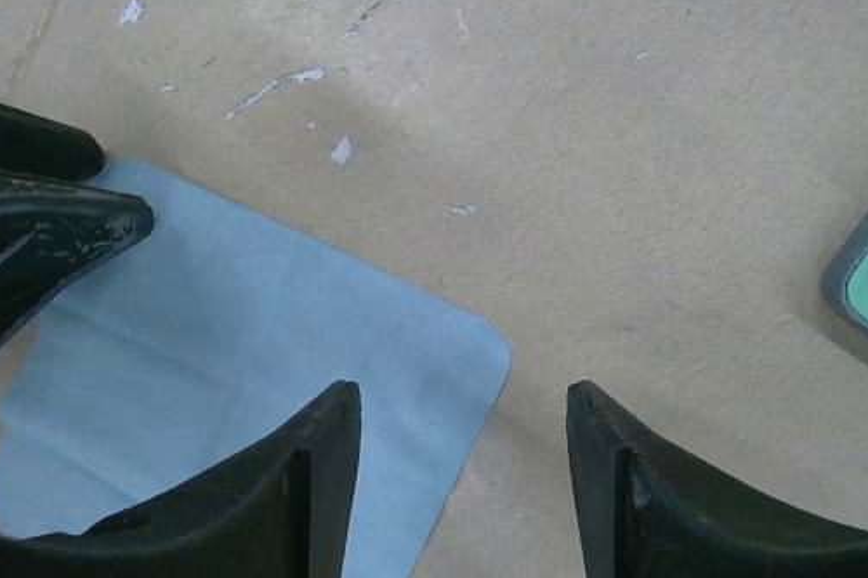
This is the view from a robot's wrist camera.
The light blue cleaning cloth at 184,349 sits 98 mm from the gripper's fingertips.
